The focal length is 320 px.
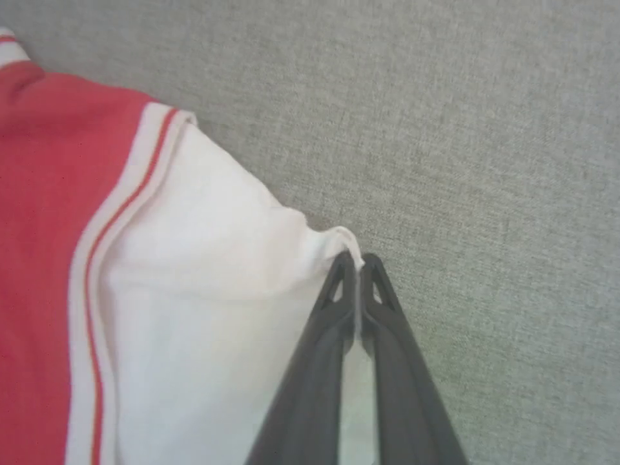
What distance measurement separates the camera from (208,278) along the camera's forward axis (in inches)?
4.40

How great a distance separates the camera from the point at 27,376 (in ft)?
0.370

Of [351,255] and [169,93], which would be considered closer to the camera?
[351,255]

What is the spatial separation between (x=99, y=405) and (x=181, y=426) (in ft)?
0.092

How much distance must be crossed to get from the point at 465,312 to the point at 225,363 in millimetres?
85

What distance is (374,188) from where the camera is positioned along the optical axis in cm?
11.6

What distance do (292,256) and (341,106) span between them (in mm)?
60

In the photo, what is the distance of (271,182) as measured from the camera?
0.389 feet

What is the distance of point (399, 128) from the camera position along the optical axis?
0.387 feet

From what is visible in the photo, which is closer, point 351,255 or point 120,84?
point 351,255

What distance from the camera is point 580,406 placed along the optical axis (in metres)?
0.103

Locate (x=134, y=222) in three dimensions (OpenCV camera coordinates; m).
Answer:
(-0.059, -0.003, 0.115)

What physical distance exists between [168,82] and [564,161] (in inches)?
6.10

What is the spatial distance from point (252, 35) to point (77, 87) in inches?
2.59

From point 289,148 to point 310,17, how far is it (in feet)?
0.184

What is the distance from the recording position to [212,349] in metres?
0.112

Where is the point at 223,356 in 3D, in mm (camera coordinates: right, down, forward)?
(-29, 42, 111)

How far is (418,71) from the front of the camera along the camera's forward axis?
121mm

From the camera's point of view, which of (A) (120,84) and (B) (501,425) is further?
(A) (120,84)

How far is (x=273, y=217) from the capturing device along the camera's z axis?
0.366 ft

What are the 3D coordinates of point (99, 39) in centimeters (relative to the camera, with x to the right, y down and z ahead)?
(-8.2, -7.6, 13.0)
